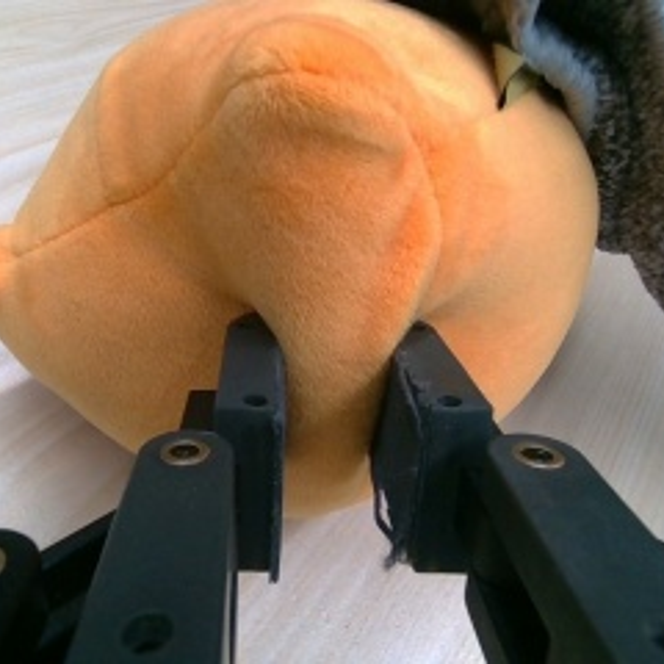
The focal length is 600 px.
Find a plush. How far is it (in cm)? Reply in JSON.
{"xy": [311, 236], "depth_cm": 8.7}
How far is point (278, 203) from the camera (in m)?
0.086
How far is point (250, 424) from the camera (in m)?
0.078
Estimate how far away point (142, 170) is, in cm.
11.7
